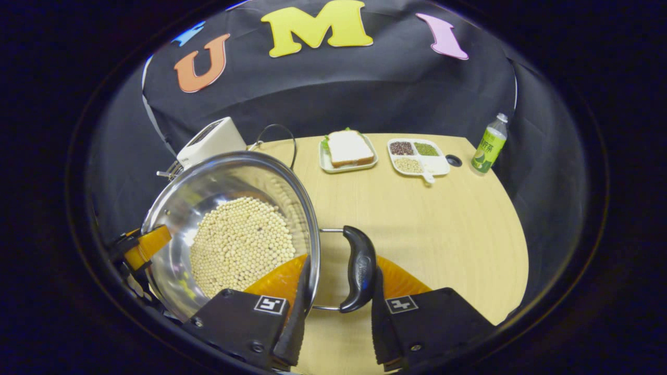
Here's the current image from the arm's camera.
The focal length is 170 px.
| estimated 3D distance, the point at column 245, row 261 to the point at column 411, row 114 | 72.1 cm |
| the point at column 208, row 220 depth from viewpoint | 20.4 cm |
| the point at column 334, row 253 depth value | 28.4 cm |
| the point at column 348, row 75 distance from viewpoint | 44.3 cm |
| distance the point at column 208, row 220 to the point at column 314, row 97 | 55.1 cm |
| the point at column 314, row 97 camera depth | 51.5 cm |
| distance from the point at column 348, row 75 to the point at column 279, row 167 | 51.7 cm |
